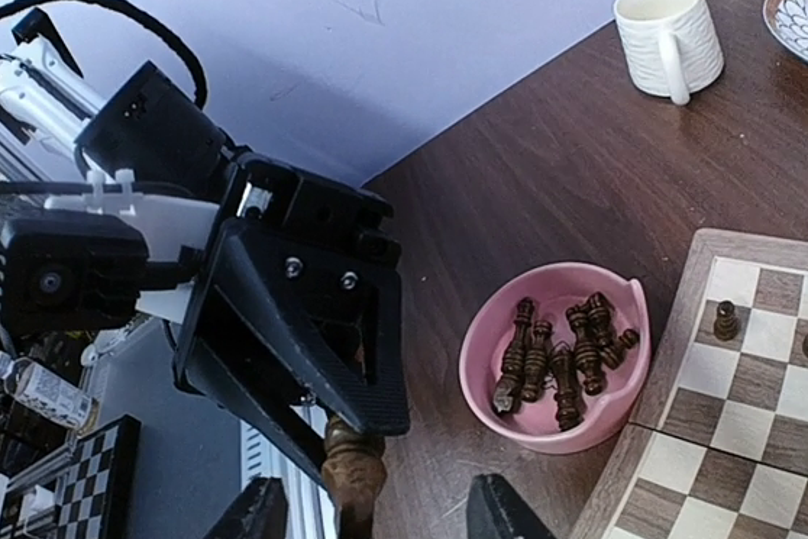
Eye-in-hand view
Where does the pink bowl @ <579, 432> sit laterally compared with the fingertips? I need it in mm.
Around 114 mm right.
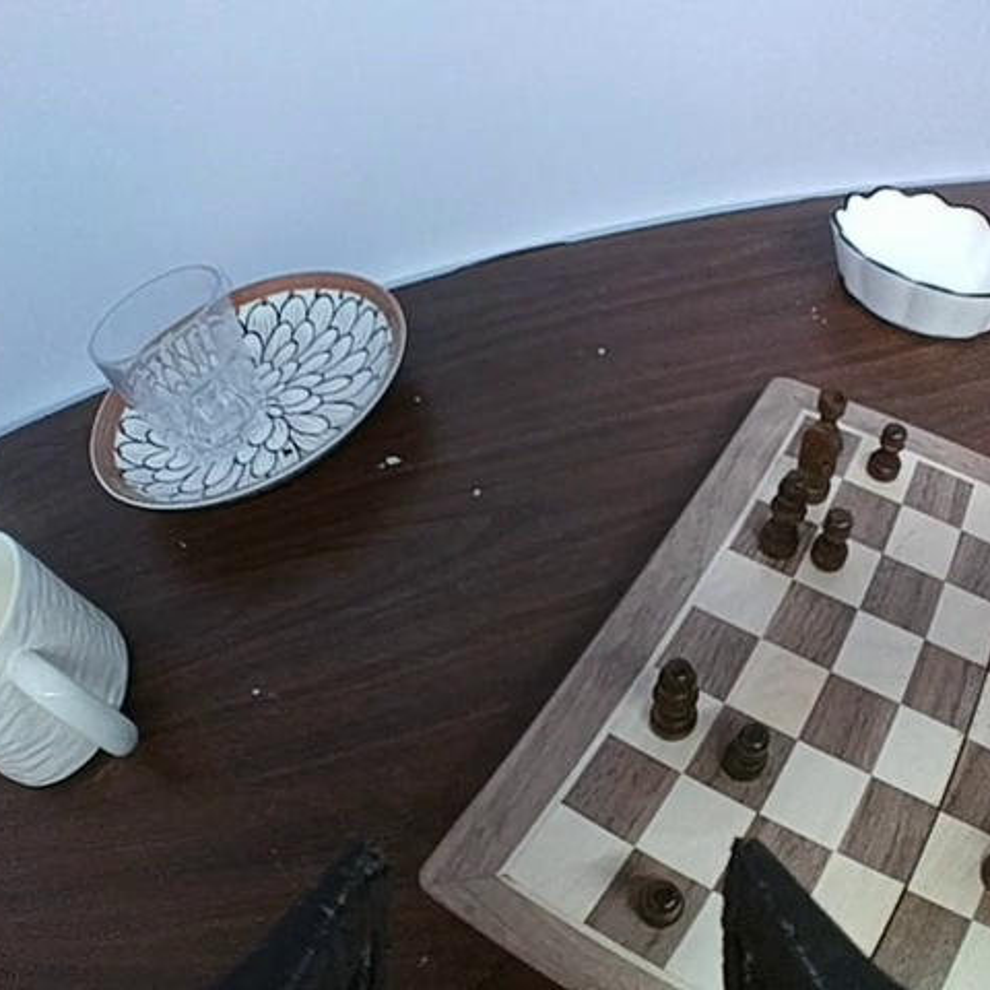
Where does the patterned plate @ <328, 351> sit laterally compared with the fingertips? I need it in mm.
Around 147 mm left.
